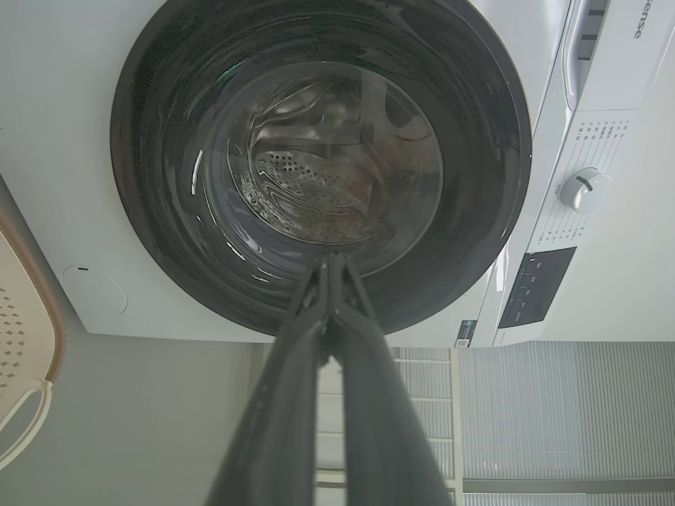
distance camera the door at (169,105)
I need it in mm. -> ~369 mm.
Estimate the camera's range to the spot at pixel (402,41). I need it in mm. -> ~335 mm.
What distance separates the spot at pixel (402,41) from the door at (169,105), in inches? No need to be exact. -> ~10 in.
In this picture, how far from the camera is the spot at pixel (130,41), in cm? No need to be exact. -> ~36 cm.
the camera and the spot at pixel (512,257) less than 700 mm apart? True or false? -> True.
